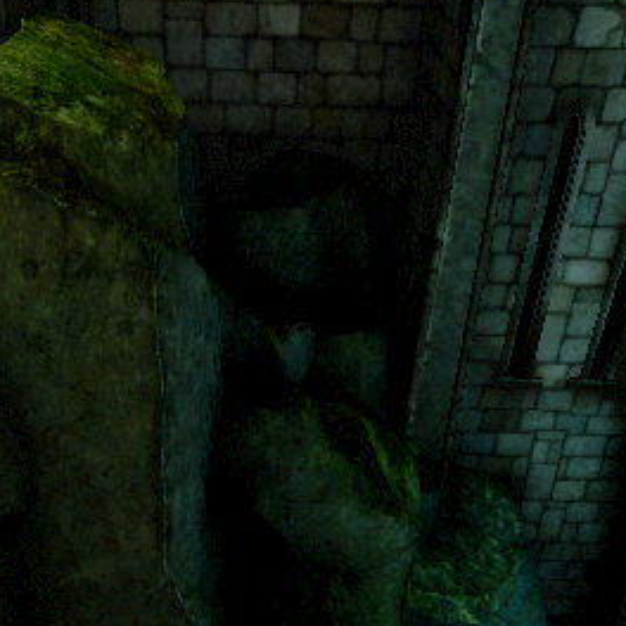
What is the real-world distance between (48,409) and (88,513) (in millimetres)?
758

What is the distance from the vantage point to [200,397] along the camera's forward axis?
17.9 ft

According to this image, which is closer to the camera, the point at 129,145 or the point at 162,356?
the point at 162,356

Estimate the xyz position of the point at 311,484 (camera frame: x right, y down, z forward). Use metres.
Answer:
(-0.02, 1.46, 6.20)

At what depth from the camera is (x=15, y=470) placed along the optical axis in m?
4.89

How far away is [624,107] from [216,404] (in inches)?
189

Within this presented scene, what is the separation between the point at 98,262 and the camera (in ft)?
16.0

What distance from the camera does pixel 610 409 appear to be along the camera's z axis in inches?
361

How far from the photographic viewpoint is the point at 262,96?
8328 millimetres

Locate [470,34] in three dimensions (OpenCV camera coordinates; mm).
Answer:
(1275, -2236, 6615)

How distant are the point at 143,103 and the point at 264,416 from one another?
2.62m

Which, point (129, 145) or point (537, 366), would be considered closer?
point (129, 145)

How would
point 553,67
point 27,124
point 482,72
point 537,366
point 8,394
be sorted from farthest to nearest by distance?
point 537,366 > point 553,67 > point 482,72 > point 27,124 > point 8,394

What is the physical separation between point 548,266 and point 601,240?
0.56 meters

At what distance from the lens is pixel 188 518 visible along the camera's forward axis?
531 centimetres

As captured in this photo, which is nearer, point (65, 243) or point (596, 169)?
point (65, 243)

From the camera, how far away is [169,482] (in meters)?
5.01

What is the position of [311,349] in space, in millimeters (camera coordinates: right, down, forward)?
(-27, 388, 7246)

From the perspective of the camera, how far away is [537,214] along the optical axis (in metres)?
7.98

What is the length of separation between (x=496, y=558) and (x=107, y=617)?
17.3 ft

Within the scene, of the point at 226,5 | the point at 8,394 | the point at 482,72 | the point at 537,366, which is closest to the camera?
the point at 8,394

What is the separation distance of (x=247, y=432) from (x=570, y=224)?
4198mm

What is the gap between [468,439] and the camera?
9299 millimetres
